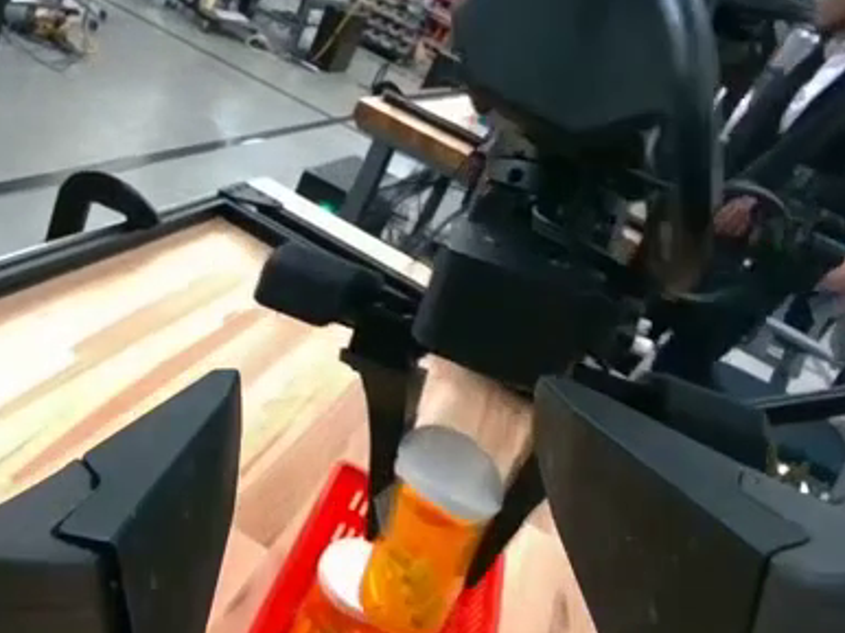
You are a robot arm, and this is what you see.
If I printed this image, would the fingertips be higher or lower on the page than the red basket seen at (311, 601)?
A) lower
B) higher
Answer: B
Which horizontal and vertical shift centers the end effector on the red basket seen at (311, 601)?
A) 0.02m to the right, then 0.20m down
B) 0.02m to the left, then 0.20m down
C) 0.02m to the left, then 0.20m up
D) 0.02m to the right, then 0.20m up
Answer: B
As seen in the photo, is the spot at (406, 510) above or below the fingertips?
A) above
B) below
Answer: B
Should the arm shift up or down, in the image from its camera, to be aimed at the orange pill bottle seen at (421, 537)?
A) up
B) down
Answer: B
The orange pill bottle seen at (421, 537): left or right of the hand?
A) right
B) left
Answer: A
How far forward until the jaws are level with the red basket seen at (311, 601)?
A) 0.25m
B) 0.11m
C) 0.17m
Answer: C
